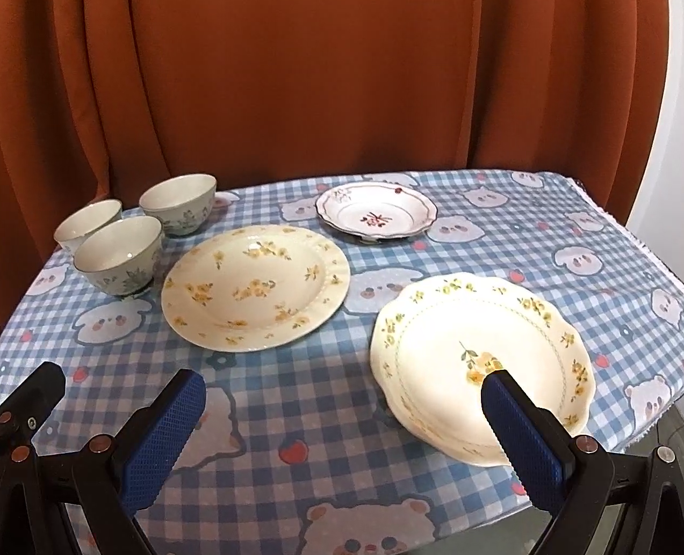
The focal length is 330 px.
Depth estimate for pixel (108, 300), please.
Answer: approx. 356 mm
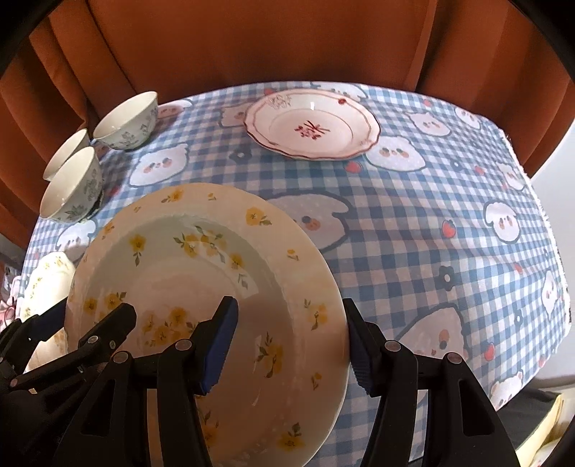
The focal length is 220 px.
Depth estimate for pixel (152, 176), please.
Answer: approx. 257 mm
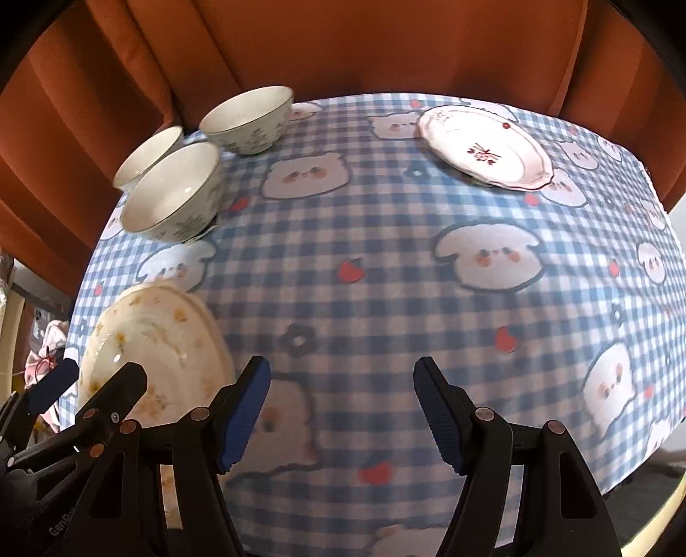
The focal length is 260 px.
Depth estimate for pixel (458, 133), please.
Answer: approx. 278 mm
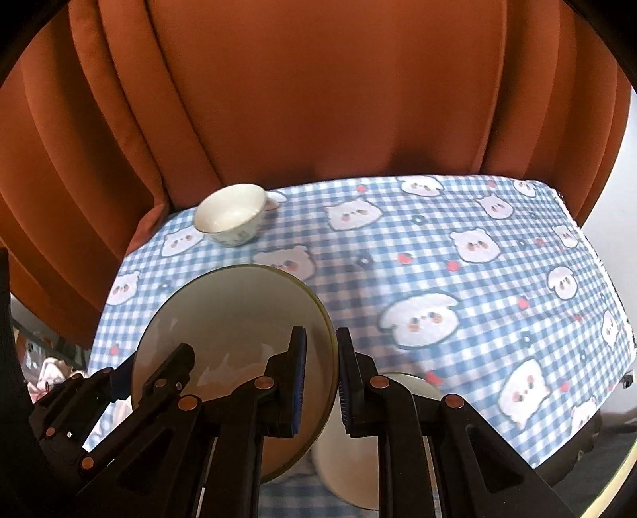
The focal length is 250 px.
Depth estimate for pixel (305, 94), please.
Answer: approx. 335 mm
